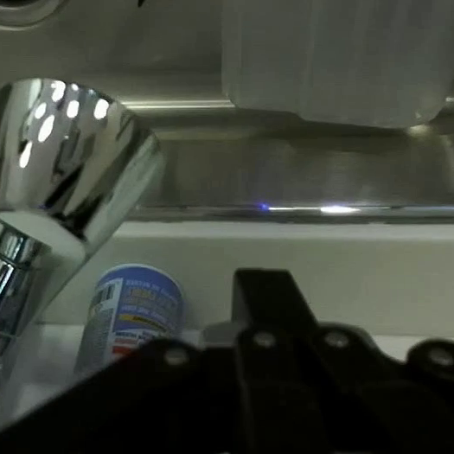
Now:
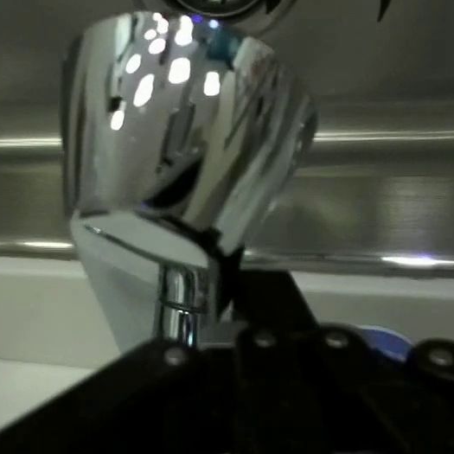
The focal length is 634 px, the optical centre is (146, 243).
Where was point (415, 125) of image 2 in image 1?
[185, 97]
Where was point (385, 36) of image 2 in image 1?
[152, 20]
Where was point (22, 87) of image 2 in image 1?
out of view
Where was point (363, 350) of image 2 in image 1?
on the gripper
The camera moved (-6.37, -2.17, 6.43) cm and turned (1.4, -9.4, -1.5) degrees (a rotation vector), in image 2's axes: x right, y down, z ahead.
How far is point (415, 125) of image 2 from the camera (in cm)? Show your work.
Match in image 1: (185, 97)
Lens distortion: small
With the camera's turn undone = (185, 97) rotated by (-1.4, 9.4, 1.5) degrees = (295, 112)
Parallax in x = 295 - 415 = -120 px
Pixels from centre = 295 - 146 = 149 px
Depth = (focal length × move right - pixels from centre × move ahead) / parallax = (634 × (-6.37) - 149 × 6.43) / (-120) = (-4038.58 - 958.07) / (-120) = -4996.65 / (-120) = 41.6 cm
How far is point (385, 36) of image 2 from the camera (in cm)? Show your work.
Match in image 1: (152, 20)
Lens distortion: small
With the camera's turn undone = (152, 20) rotated by (-1.4, 9.4, 1.5) degrees = (262, 36)
Parallax in x = 262 - 385 = -123 px
Pixels from centre = 262 - 146 = 116 px
Depth = (focal length × move right - pixels from centre × move ahead) / parallax = (634 × (-6.37) - 116 × 6.43) / (-123) = (-4038.58 - 745.88) / (-123) = -4784.46 / (-123) = 38.9 cm
